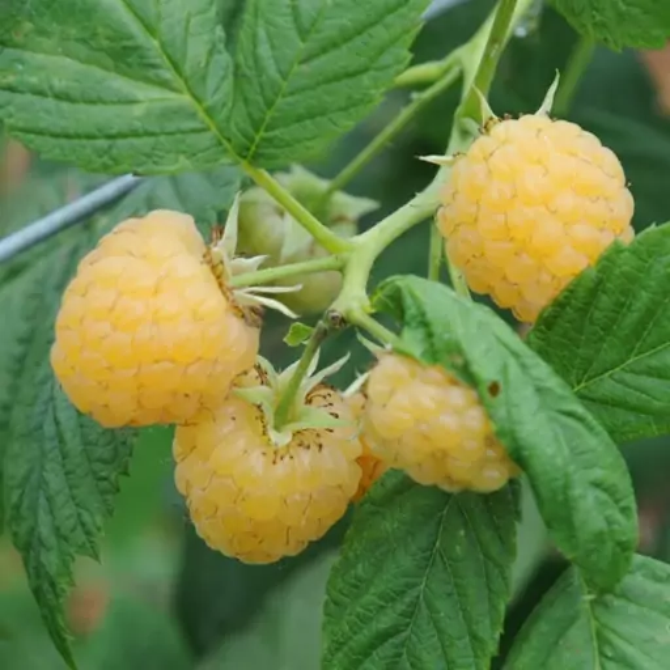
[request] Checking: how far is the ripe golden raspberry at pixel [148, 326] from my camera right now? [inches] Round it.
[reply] roughly 7 inches
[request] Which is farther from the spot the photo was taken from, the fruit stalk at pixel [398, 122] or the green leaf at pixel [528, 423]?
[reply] the fruit stalk
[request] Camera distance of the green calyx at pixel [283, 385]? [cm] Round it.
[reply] roughly 20 centimetres
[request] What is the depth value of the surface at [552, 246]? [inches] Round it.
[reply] roughly 7 inches
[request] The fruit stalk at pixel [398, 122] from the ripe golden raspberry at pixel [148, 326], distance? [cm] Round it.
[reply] roughly 7 centimetres
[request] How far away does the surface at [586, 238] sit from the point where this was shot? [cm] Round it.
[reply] roughly 19 centimetres
